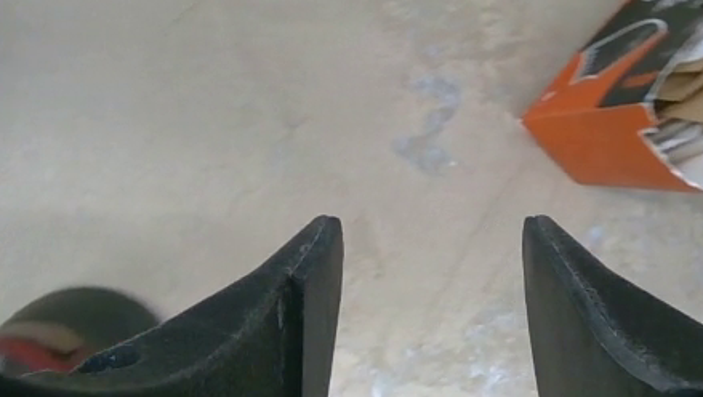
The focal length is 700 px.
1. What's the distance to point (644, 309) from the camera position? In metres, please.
0.090 m
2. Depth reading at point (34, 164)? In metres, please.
0.389 m
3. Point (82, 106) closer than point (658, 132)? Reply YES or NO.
NO
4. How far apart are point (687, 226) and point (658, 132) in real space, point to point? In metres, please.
0.127 m
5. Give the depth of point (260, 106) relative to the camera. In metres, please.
0.395 m
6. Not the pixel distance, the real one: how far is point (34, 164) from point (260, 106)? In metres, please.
0.121 m
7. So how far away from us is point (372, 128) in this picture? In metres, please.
0.397 m
